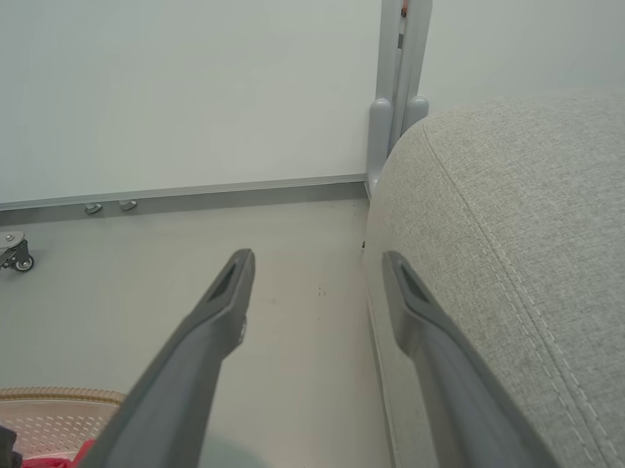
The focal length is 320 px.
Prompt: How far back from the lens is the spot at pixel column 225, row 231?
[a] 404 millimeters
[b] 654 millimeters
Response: [b] 654 millimeters

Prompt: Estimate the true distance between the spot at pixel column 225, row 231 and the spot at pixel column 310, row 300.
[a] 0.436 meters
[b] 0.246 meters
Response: [b] 0.246 meters

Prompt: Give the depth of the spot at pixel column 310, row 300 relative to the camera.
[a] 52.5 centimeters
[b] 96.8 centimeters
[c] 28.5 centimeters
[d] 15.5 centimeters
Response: [a] 52.5 centimeters

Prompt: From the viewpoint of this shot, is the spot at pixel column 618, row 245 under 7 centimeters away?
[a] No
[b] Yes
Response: [a] No

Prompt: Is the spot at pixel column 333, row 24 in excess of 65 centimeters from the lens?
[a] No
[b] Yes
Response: [a] No

